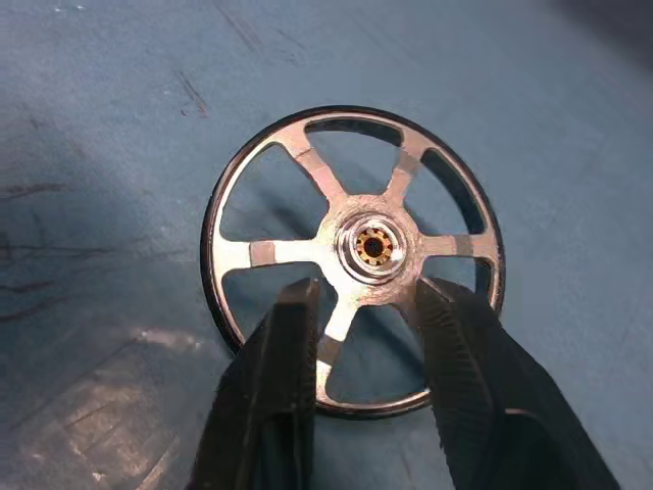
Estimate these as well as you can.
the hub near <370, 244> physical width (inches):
0.7
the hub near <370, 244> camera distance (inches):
4.1
